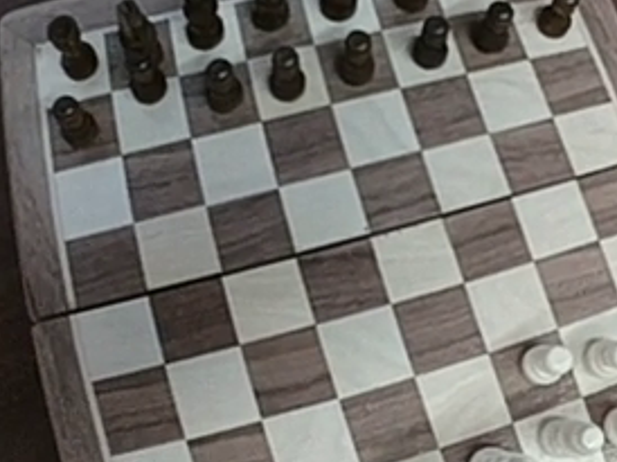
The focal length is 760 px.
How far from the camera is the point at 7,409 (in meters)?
0.313

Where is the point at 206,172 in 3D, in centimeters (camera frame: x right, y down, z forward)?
(-4.2, -2.3, 31.2)

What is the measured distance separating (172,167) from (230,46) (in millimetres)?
60

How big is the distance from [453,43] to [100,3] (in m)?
0.165

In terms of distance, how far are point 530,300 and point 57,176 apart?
7.96 inches

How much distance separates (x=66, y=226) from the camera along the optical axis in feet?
1.006

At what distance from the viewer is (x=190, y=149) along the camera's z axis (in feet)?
1.031

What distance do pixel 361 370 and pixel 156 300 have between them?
0.277 feet

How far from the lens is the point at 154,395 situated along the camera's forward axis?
11.40 inches

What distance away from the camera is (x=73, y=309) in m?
0.299

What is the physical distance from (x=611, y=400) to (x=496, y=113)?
0.131 meters

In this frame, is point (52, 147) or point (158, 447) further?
point (52, 147)

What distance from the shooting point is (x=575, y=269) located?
29.8 cm

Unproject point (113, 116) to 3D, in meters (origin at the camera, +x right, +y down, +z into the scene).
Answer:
(-0.085, -0.047, 0.319)

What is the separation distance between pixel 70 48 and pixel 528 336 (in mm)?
221

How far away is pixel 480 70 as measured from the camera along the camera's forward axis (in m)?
0.322

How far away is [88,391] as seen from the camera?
0.290m

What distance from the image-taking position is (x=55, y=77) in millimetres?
324

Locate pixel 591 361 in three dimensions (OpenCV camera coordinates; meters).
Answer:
(0.110, 0.054, 0.284)

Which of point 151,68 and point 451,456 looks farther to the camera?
point 151,68

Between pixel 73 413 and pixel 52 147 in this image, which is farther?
pixel 52 147
